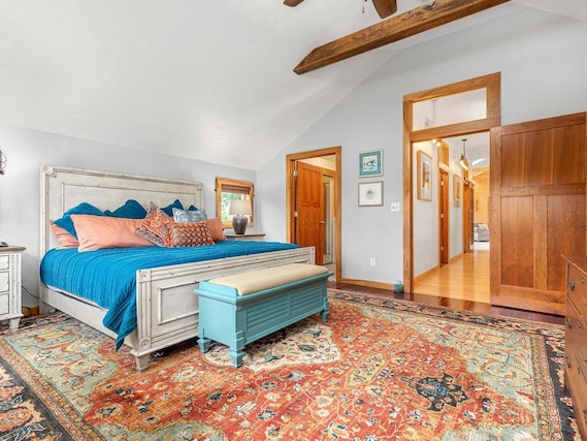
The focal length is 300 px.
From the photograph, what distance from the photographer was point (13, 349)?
2.20 metres

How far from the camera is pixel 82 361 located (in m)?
2.00

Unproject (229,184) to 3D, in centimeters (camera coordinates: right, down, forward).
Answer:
(-106, -60, 501)

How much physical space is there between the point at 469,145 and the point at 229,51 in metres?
7.02

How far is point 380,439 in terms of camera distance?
128cm

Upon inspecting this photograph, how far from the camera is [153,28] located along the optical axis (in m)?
2.64

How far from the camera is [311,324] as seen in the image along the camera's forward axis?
2.66 meters

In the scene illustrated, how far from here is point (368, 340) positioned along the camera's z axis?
2.31m

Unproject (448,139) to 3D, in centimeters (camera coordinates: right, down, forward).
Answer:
(325, -169, 631)

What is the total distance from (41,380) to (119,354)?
420mm

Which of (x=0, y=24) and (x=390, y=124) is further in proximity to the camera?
(x=390, y=124)

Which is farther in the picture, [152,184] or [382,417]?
[152,184]

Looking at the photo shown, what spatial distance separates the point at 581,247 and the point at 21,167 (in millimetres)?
5490

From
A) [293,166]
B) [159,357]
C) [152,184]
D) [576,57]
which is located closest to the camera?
[159,357]

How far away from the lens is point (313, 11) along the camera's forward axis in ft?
9.94

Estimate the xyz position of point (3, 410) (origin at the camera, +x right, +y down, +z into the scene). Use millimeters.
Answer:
(-1406, 921, 1479)

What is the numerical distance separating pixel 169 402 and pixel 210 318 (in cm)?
59

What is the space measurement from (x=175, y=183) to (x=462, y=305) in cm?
390

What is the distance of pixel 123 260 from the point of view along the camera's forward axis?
81.2 inches

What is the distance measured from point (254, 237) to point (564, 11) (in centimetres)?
429

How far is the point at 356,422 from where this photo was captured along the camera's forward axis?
4.54 ft

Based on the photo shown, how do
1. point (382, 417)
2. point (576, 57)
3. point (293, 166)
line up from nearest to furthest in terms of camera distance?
1. point (382, 417)
2. point (576, 57)
3. point (293, 166)

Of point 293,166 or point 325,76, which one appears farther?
point 293,166
